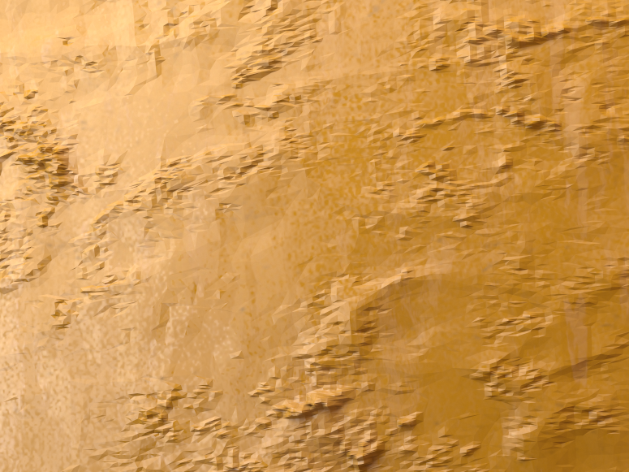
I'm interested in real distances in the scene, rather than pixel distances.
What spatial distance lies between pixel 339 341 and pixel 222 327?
0.18 metres

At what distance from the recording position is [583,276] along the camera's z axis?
89 centimetres

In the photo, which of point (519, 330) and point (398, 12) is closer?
point (519, 330)

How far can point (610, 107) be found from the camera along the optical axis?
910 millimetres

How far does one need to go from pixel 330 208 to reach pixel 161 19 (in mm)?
388

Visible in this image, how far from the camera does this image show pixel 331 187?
1.04m

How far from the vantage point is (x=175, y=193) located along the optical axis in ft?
3.66

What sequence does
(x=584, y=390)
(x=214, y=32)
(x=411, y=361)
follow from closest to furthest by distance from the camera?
(x=584, y=390), (x=411, y=361), (x=214, y=32)

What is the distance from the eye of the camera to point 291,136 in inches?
42.0

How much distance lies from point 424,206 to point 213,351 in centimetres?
37

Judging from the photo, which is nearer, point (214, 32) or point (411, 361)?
point (411, 361)

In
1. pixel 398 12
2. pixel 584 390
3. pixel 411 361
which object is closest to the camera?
pixel 584 390

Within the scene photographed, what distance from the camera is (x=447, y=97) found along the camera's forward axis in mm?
992

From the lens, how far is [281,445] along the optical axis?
1012 mm

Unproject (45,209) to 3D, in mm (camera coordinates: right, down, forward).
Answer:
(-386, -35, 1183)

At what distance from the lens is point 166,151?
113 centimetres

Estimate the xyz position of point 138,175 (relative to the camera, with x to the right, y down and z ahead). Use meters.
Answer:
(-0.25, -0.09, 1.14)

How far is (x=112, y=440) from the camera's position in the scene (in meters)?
1.11

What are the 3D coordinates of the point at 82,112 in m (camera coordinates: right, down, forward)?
(-0.33, -0.18, 1.18)

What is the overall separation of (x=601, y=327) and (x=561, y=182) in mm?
211

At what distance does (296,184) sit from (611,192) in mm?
452

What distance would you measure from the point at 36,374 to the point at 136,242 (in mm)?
246

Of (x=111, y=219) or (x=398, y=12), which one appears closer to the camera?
(x=398, y=12)
